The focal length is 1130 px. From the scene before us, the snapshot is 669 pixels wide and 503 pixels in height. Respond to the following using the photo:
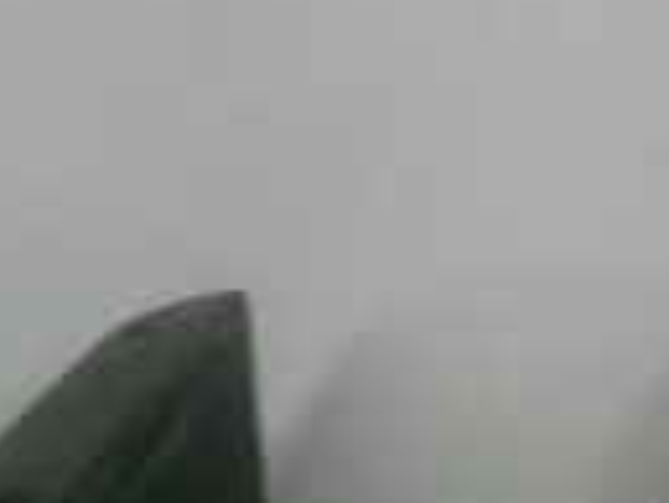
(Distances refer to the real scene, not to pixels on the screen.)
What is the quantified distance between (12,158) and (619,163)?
0.228 feet

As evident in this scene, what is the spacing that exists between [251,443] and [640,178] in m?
0.056

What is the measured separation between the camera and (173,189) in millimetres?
133

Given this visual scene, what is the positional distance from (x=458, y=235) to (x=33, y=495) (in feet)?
0.217

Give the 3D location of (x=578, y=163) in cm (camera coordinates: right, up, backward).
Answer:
(2.9, 1.0, -12.9)

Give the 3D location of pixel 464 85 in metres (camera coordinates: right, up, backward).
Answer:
(0.016, 0.020, -0.135)

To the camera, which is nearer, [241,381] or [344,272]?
[241,381]

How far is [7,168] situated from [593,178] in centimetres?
6.7

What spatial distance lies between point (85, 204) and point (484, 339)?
0.048 metres

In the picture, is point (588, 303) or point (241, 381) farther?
point (588, 303)

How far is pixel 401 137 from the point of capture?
0.436ft

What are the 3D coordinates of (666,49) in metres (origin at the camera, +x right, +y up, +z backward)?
(0.041, 0.025, -0.134)

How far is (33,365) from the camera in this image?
4.96 inches

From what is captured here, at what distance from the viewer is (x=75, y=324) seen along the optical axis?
127mm

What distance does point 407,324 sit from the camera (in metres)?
0.123

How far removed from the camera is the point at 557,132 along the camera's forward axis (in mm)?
131

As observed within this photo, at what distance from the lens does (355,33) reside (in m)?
0.140

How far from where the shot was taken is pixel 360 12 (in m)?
0.141

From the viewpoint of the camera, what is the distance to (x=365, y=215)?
12.9cm

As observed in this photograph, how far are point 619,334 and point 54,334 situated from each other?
61mm
